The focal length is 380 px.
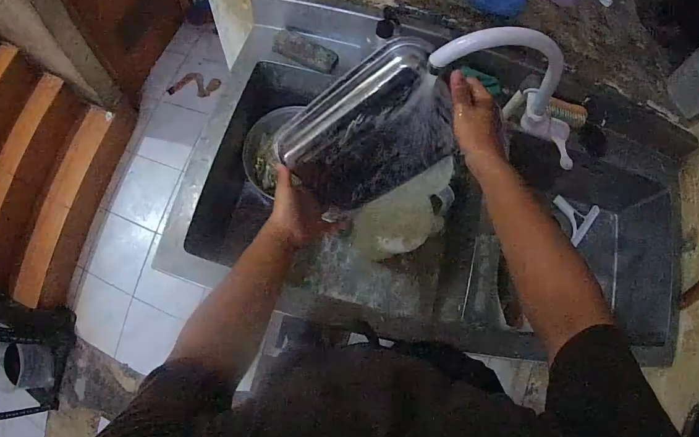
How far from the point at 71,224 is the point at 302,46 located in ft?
4.30

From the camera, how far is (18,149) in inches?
43.06

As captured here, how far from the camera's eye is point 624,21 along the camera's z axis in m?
0.67

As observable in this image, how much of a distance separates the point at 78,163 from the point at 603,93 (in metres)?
1.86

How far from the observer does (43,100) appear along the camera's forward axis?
1149mm

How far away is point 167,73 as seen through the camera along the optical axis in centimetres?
159.1

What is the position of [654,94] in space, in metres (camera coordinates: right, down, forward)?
(0.712, -0.262, 0.636)

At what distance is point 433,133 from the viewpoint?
0.51 metres

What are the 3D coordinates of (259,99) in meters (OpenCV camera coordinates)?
(-0.200, -0.259, 0.792)

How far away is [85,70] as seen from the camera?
1.27 metres

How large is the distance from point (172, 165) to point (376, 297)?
3.954 feet

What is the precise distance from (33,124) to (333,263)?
1.36 metres

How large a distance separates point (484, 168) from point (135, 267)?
148.0 centimetres

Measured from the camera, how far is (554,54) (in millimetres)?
407

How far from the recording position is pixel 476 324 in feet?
2.18

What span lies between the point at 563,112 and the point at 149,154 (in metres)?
1.63

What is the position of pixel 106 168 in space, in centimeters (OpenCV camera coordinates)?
(-110.0, -19.4, 145.1)

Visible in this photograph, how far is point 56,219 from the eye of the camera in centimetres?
125.9
